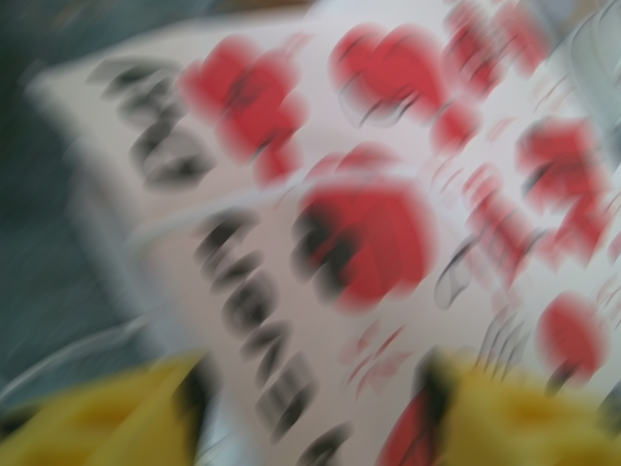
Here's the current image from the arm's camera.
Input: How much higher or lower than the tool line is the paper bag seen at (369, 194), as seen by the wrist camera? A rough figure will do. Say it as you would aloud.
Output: Up twenty-three millimetres.
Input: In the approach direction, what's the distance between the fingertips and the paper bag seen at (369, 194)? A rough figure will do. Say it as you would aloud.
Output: Sixty-three millimetres.
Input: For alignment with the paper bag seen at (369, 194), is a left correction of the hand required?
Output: No.
